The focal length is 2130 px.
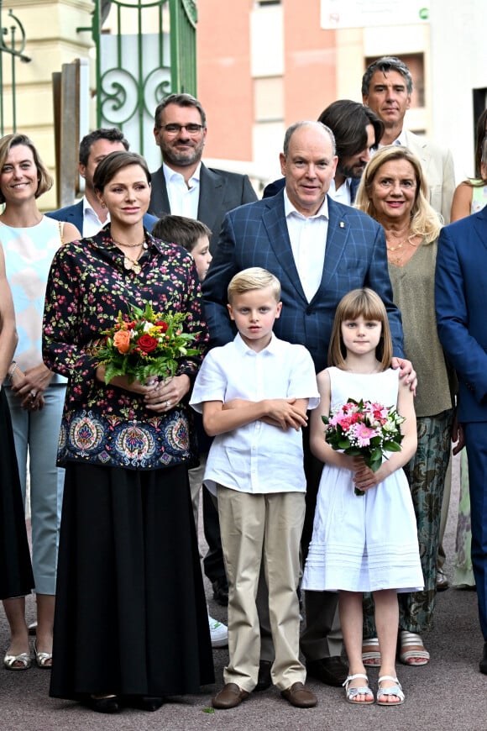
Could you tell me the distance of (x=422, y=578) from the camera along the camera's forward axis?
883cm

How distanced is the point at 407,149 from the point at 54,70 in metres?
10.8

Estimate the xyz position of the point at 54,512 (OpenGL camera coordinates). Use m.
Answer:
(-0.87, -0.68, -9.85)

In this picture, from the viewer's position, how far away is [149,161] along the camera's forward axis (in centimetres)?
1693

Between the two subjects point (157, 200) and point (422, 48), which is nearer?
point (157, 200)

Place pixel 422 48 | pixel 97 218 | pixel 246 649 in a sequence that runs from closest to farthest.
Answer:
pixel 246 649 < pixel 97 218 < pixel 422 48

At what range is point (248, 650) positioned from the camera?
27.8 ft

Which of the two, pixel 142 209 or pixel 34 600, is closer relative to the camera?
pixel 142 209

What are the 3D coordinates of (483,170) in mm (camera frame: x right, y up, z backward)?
(1091, 884, -9672)

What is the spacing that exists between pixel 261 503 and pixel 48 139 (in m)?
12.5

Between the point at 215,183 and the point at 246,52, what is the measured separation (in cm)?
5950

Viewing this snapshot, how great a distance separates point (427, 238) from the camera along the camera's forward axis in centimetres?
967

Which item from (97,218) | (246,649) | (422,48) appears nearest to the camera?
(246,649)

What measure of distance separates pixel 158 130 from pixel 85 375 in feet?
11.1

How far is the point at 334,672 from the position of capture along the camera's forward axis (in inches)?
349

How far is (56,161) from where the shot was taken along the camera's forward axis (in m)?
18.3

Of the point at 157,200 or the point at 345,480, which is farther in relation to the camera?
the point at 157,200

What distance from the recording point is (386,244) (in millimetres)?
9538

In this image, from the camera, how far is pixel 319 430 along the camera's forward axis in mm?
8805

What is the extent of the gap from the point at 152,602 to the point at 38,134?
12612 mm

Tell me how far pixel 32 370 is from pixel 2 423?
1.48 feet

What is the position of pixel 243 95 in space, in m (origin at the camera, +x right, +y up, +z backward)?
(-0.01, 8.95, -70.49)

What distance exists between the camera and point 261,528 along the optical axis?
8562 mm
